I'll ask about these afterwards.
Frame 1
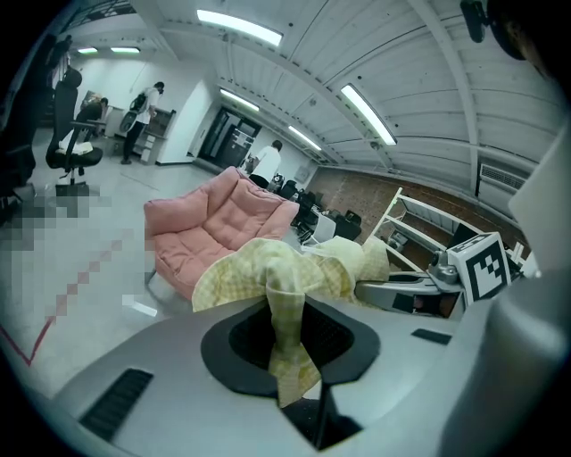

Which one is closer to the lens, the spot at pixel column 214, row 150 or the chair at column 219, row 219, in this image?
the chair at column 219, row 219
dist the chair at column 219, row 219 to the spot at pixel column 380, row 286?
~0.94 metres
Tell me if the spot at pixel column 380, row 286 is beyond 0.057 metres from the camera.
yes
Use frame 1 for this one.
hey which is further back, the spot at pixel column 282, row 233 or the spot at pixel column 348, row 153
the spot at pixel column 348, row 153
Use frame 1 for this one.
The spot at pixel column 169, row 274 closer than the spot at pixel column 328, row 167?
yes
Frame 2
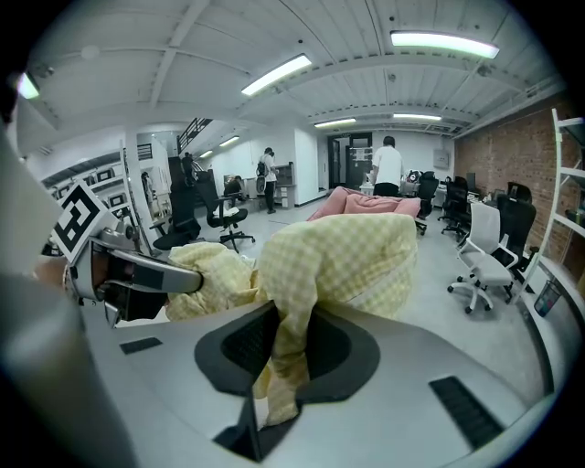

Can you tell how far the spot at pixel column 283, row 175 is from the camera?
~3.95 metres
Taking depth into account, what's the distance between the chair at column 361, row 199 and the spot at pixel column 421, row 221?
~2.57 metres
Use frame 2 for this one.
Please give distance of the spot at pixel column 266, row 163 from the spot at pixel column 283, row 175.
~0.84 metres
